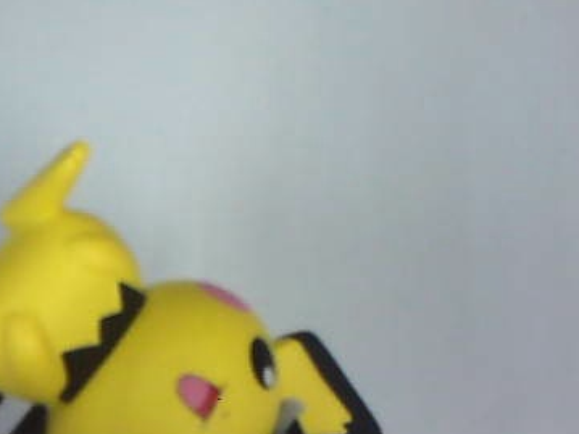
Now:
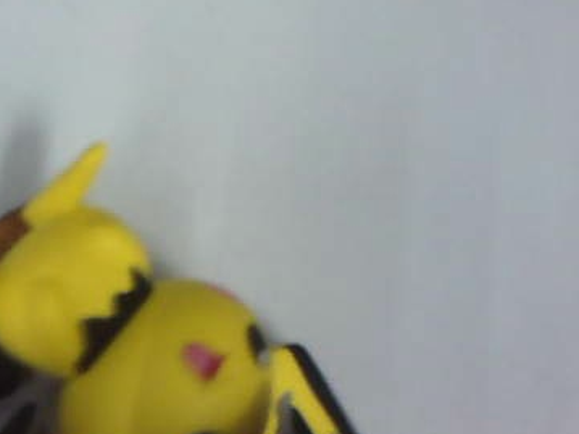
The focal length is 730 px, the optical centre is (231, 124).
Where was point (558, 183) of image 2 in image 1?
[488, 199]
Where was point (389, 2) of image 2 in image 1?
[326, 72]
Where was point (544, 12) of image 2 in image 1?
[464, 63]
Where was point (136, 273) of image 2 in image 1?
[126, 288]
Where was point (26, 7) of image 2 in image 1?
[50, 109]
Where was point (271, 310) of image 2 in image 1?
hidden
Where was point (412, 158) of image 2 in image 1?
[354, 189]
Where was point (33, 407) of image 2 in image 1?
on the gripper
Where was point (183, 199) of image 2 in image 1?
[171, 233]
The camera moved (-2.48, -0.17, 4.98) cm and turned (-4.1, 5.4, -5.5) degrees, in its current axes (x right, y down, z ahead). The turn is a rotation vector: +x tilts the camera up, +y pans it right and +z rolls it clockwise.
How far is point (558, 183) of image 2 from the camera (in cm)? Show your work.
Same point in image 1: (488, 199)
Lens distortion: small
With the camera's turn undone = (488, 199) rotated by (4.1, -5.4, 5.5) degrees = (406, 165)
Shift in x = 406 - 558 = -152 px
Pixels from centre = 406 - 231 = 175 px
Depth = (focal length * move right - pixels from centre * move ahead) / shift = (730 * (-2.48) - 175 * 4.98) / (-152) = (-1810.4 - 871.5) / (-152) = -2681.9 / (-152) = 17.6 cm
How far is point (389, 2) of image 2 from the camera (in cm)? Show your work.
Same point in image 1: (326, 72)
Lens distortion: small
With the camera's turn undone = (326, 72) rotated by (4.1, -5.4, 5.5) degrees = (264, 26)
Shift in x = 264 - 389 = -125 px
Pixels from centre = 264 - 231 = 33 px
Depth = (focal length * move right - pixels from centre * move ahead) / shift = (730 * (-2.48) - 33 * 4.98) / (-125) = (-1810.4 - 164.34) / (-125) = -1974.74 / (-125) = 15.8 cm
